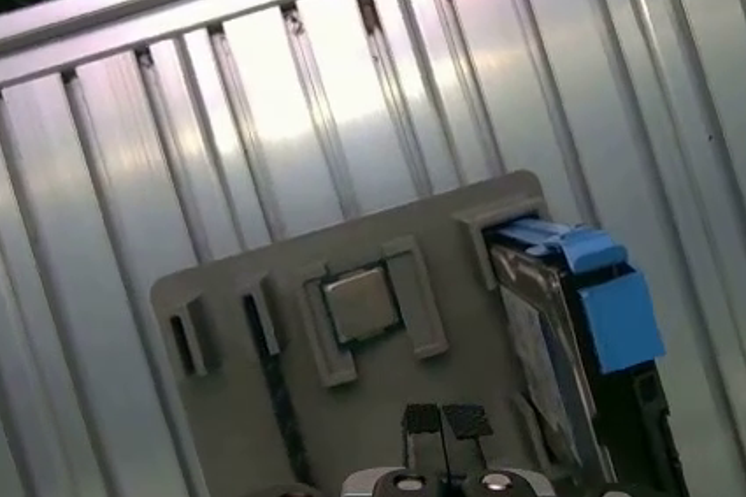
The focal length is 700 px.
Operator: Quick check: width of the processor chip in metres?
Robot: Roughly 0.032 m.
